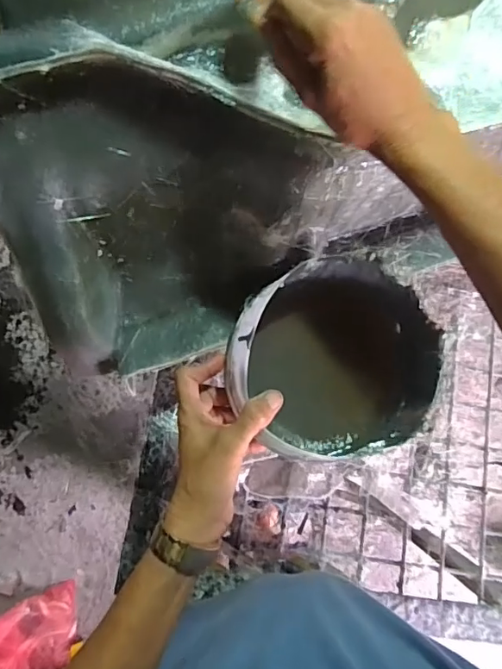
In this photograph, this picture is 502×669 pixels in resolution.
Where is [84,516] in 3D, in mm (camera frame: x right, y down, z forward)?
(-442, 483, 1347)

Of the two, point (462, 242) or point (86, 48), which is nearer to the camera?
point (462, 242)

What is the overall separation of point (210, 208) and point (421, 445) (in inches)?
16.86

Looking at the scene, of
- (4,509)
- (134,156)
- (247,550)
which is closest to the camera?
(134,156)

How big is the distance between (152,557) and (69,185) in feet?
1.045

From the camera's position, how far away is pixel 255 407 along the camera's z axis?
38.0 cm

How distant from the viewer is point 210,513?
0.380m

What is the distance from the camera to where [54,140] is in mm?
430

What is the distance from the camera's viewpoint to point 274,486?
0.653 metres

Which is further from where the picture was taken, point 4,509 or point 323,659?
point 4,509

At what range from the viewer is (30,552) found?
52.02 inches

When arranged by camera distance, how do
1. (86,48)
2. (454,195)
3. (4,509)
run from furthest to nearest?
(4,509) > (86,48) > (454,195)

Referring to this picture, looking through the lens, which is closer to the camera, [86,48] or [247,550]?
[86,48]

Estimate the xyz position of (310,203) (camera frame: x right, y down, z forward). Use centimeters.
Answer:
(5.7, -12.5, 48.5)

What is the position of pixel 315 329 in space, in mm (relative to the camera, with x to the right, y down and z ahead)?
(64, -5, 508)

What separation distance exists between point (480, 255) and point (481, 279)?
18mm

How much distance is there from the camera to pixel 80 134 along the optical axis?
430 millimetres

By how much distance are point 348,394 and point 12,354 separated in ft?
3.671

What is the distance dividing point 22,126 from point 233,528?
500 millimetres

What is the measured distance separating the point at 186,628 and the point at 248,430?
0.238 metres

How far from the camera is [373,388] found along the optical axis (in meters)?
0.494

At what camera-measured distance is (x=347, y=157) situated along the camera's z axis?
46.1 cm

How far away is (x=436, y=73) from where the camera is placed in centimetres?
47.2
